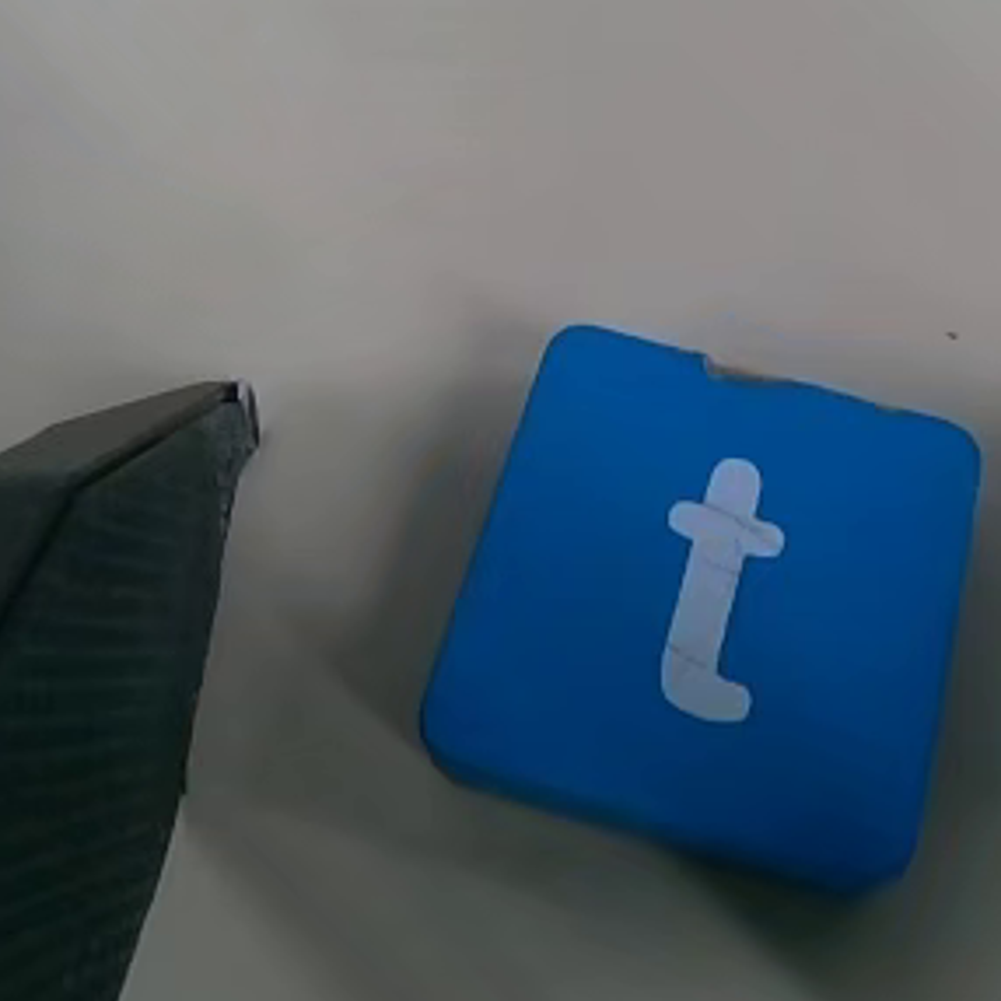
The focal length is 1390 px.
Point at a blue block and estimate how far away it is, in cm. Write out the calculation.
Location: (698, 642)
Edge pixels: (481, 541), (946, 671)
Span in pixels = √((946 − 481)² + (671 − 541)²) = 483 px
Real span ≈ 3.0 cm
Depth = focal length × real span / span in pixels = 1390 × 3.0 / 483 = 8.6 cm
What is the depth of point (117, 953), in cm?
7.6
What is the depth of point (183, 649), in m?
0.085
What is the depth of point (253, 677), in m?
0.096
